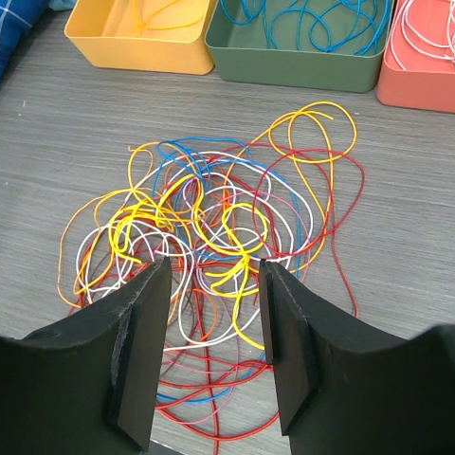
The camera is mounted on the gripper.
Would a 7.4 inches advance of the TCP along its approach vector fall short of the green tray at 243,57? yes
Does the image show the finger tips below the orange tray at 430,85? yes
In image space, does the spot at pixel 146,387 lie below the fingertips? yes
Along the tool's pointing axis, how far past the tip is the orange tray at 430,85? 23 centimetres
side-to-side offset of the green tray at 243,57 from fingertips right 2 centimetres
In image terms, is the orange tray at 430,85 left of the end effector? no
